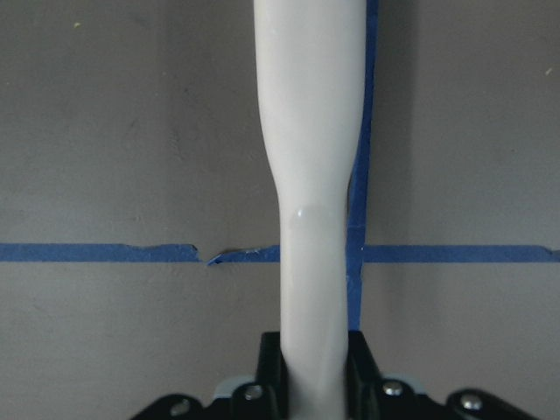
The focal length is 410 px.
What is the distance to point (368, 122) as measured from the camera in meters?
0.202

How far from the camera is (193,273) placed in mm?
217

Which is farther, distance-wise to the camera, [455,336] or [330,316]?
[455,336]

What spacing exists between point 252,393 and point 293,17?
132 mm

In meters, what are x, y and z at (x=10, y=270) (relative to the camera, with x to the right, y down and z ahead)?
(-0.142, 0.031, 0.213)

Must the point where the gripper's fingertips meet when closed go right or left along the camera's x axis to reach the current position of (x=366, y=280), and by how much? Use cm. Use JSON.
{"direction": "right", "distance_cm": 3.4}

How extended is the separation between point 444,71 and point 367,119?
44mm

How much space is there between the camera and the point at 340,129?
161 mm

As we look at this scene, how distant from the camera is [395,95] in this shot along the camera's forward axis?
7.87 inches

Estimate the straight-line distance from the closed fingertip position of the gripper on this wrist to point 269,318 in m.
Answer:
0.066

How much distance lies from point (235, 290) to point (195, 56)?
121mm

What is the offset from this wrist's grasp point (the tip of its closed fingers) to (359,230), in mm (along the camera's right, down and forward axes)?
(29, -48, 53)

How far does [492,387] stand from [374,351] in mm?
76

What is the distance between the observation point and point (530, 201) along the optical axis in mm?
215

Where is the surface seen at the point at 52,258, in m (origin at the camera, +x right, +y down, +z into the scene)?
(-0.120, 0.025, 0.212)

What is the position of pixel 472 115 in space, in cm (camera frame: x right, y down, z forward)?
(9.6, -4.8, 20.4)

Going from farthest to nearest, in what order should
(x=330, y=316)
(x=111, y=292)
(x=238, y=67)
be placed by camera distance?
(x=111, y=292) → (x=238, y=67) → (x=330, y=316)

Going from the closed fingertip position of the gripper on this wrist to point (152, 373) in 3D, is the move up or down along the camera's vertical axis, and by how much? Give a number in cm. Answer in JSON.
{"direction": "down", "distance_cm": 3.4}

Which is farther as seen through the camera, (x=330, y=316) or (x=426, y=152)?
(x=426, y=152)

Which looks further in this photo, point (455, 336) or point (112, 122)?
point (455, 336)

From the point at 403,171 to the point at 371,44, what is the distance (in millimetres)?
64

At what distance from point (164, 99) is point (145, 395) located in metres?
0.165

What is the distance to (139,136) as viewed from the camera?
20.0cm

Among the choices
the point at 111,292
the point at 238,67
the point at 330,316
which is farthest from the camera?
the point at 111,292

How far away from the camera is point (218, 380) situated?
0.231 meters

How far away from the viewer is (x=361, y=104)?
0.167 metres

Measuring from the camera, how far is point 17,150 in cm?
20.0
